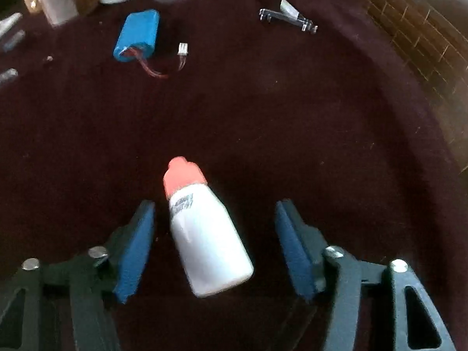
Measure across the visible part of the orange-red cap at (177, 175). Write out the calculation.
Physical size ≈ 1.9 cm
Opposite edges: (163, 181), (198, 167)
Apparent size = √((198 - 163)² + (181 - 167)²) = 38 px
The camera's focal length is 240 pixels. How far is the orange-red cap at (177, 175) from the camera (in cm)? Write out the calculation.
Distance = focal length × physical size / apparent size = 240 × 1.9 / 38 = 12.0 cm
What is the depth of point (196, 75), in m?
0.175
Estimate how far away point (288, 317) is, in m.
0.090
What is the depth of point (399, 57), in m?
0.174
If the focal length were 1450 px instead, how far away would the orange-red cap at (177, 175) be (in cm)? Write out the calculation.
Distance = focal length × physical size / apparent size = 1450 × 1.9 / 38 = 72.5 cm
